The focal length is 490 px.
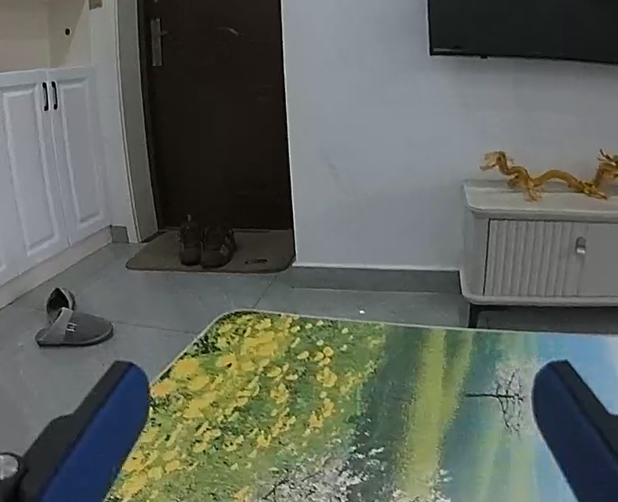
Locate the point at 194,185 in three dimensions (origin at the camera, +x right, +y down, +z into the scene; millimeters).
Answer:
(-612, -343, 2503)

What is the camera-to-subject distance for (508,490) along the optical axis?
1.075 feet

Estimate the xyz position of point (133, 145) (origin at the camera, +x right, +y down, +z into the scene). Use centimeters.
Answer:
(-91.2, -53.0, 234.2)

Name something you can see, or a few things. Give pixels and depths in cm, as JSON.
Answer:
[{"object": "table", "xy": [349, 483], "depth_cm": 36.0}, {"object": "slipper", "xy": [74, 322], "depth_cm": 149.2}, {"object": "dark door", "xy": [216, 50], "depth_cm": 222.6}]

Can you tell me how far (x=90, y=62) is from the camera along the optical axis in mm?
2158

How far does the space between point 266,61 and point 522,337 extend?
78.01 inches

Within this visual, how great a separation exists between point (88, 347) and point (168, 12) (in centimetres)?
172.1

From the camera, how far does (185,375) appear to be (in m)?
0.52

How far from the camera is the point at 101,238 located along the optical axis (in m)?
2.36

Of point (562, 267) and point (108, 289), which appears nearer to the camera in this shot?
point (562, 267)

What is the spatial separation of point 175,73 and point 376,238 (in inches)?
56.19

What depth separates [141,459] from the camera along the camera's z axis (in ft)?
1.30

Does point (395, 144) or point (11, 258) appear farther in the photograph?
point (11, 258)

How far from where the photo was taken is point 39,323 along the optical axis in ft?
5.28

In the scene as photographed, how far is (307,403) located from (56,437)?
408mm

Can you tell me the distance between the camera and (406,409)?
443mm

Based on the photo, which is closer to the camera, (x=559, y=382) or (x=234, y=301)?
(x=559, y=382)

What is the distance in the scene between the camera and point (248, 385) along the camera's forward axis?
0.50 meters
